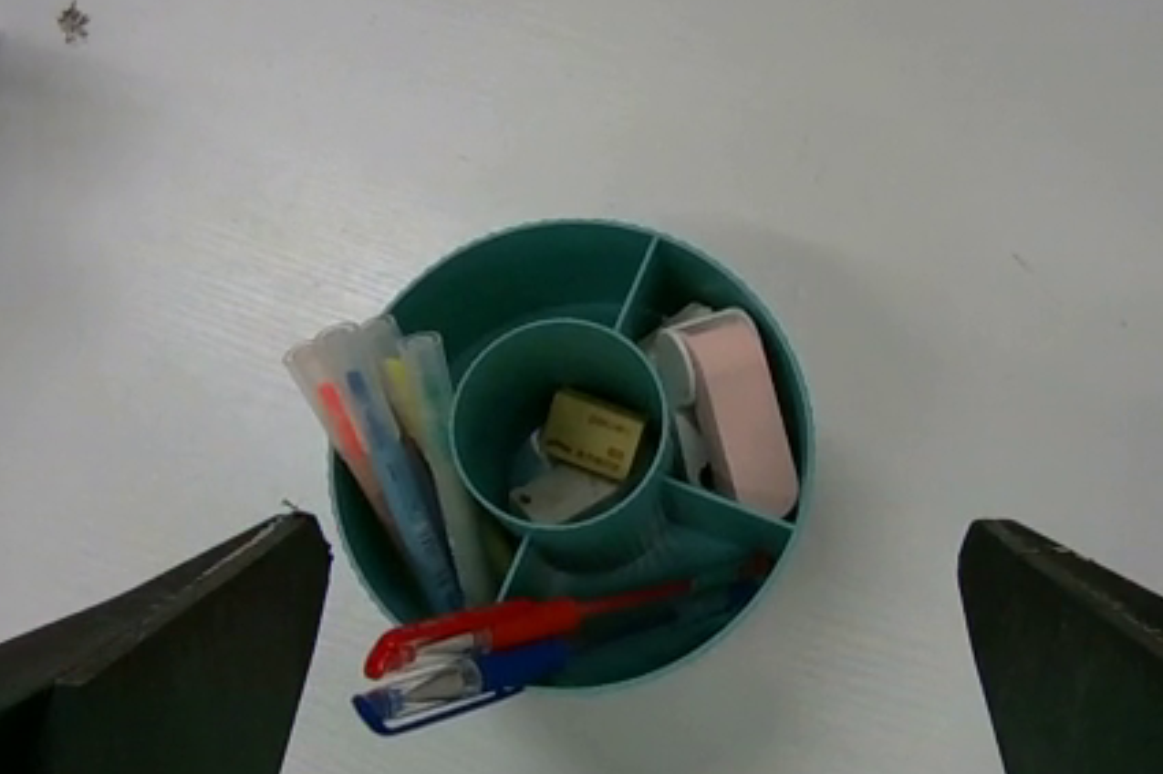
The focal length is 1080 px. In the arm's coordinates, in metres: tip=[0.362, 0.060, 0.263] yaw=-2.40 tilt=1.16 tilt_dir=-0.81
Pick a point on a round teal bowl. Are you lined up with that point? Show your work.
Round teal bowl: pixel (573, 233)
Going straight down, the gripper lands at: (670, 644)
Gap right in the picture ≈ -0.031 m
Gap up in the picture ≈ 0.129 m
Picture right, in the arm's axes = (cos(yaw), sin(yaw)) = (cos(-2.40), sin(-2.40)) = (-0.737, -0.675)
Picture up, in the arm's axes = (-sin(yaw), cos(yaw)) = (0.675, -0.737)
Move = gap right · picture right + gap up · picture up = -0.031 · (-0.737, -0.675) + 0.129 · (0.675, -0.737) = (0.110, -0.074) m
Target = tip + move = (0.362, 0.060) + (0.110, -0.074) = (0.472, -0.014) m
Length of the move = √(0.110² + (-0.074)²) = 0.133 m
Lined up (within 0.02 m)? 0.133 ≥ 0.02, so no
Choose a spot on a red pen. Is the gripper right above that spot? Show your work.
Red pen: pixel (526, 627)
Going straight down, the gripper lands at: (670, 644)
Gap right in the picture ≈ -0.040 m
Gap up in the picture ≈ 0.003 m
Picture right, in the arm's axes = (cos(yaw), sin(yaw)) = (cos(-2.40), sin(-2.40)) = (-0.737, -0.675)
Picture up, in the arm's axes = (-sin(yaw), cos(yaw)) = (0.675, -0.737)
Move = gap right · picture right + gap up · picture up = -0.040 · (-0.737, -0.675) + 0.003 · (0.675, -0.737) = (0.032, 0.025) m
Target = tip + move = (0.362, 0.060) + (0.032, 0.025) = (0.394, 0.085) m
Length of the move = √(0.032² + 0.025²) = 0.041 m
Lined up (within 0.02 m)? 0.041 ≥ 0.02, so no
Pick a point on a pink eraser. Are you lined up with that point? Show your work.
Pink eraser: pixel (734, 414)
Going straight down, the gripper lands at: (670, 644)
Gap right in the picture ≈ 0.020 m
Gap up in the picture ≈ 0.068 m
Picture right, in the arm's axes = (cos(yaw), sin(yaw)) = (cos(-2.40), sin(-2.40)) = (-0.737, -0.675)
Picture up, in the arm's axes = (-sin(yaw), cos(yaw)) = (0.675, -0.737)
Move = gap right · picture right + gap up · picture up = 0.020 · (-0.737, -0.675) + 0.068 · (0.675, -0.737) = (0.031, -0.064) m
Target = tip + move = (0.362, 0.060) + (0.031, -0.064) = (0.393, -0.004) m
Length of the move = √(0.031² + (-0.064)²) = 0.071 m
Lined up (within 0.02 m)? 0.071 ≥ 0.02, so no
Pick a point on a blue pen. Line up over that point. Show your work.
Blue pen: pixel (444, 690)
Going straight down, the gripper lands at: (670, 644)
Gap right in the picture ≈ -0.059 m
Gap up in the picture ≈ -0.015 m
Picture right, in the arm's axes = (cos(yaw), sin(yaw)) = (cos(-2.40), sin(-2.40)) = (-0.737, -0.675)
Picture up, in the arm's axes = (-sin(yaw), cos(yaw)) = (0.675, -0.737)
Move = gap right · picture right + gap up · picture up = -0.059 · (-0.737, -0.675) + (-0.015) · (0.675, -0.737) = (0.033, 0.051) m
Target = tip + move = (0.362, 0.060) + (0.033, 0.051) = (0.395, 0.111) m
Length of the move = √(0.033² + 0.051²) = 0.061 m
Lined up already (within 0.02 m)? 0.061 ≥ 0.02, so no
